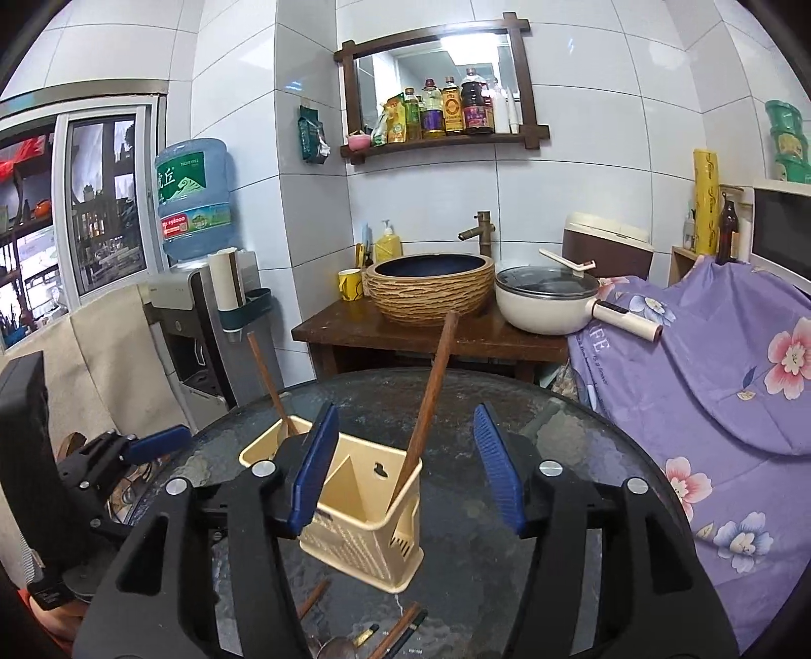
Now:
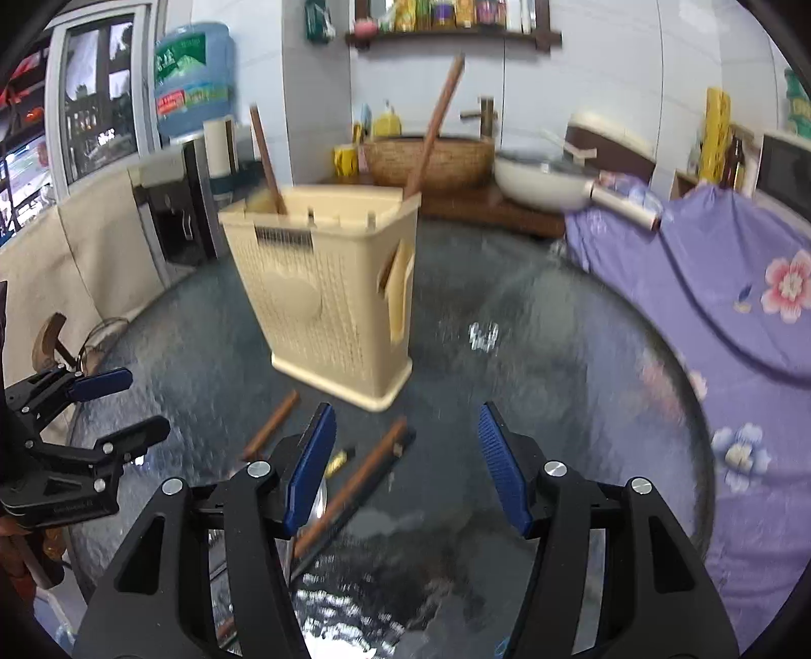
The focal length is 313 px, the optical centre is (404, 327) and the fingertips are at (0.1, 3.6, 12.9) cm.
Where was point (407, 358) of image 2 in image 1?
[419, 549]
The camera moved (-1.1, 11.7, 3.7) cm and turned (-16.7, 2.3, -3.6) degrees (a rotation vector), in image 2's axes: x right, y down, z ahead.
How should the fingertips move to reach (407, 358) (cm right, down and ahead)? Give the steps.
In image 1: (419, 549)
Lens distortion: too large to triangulate
Estimated depth ≈ 29.1 cm
Right of the camera = (x - centre x) · depth / focal length = (407 - 404) · 29.1 / 313 = 0.3 cm
Down from the camera = (y - centre y) · depth / focal length = (358 - 327) · 29.1 / 313 = 2.9 cm
From the fingertips = (right, down, depth) - fingertips = (0.3, 2.9, 29.1) - (0.1, 3.6, 12.9) = (0.2, -0.7, 16.2) cm
Would closing now pinch that exact spot? no
